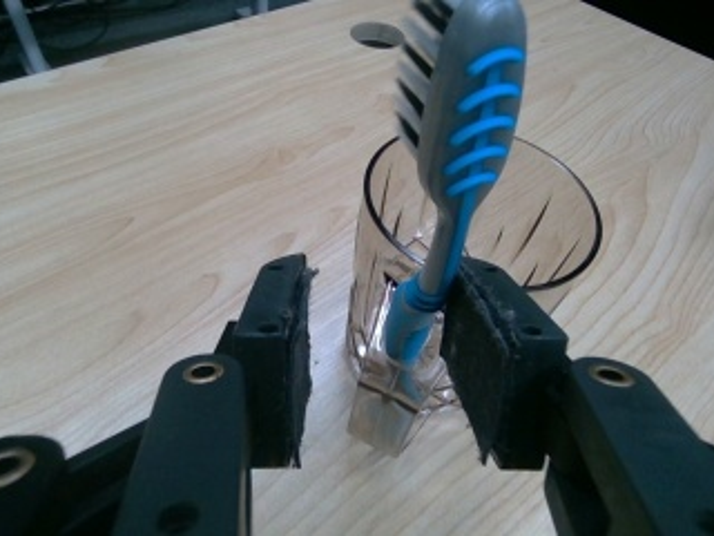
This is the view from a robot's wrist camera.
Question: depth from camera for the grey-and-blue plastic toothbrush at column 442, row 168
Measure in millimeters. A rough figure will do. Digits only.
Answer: 78

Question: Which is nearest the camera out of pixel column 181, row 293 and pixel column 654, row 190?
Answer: pixel column 181, row 293

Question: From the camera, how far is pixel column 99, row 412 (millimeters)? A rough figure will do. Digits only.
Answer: 199

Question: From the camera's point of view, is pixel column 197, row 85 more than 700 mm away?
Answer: no

